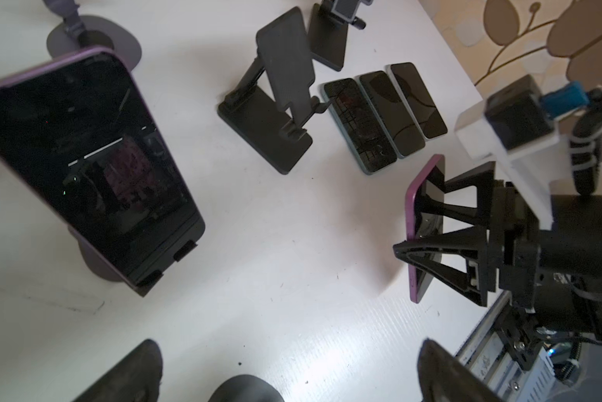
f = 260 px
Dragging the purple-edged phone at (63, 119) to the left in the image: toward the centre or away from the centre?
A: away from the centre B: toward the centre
A: away from the centre

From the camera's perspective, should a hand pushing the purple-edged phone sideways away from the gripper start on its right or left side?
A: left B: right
B: right

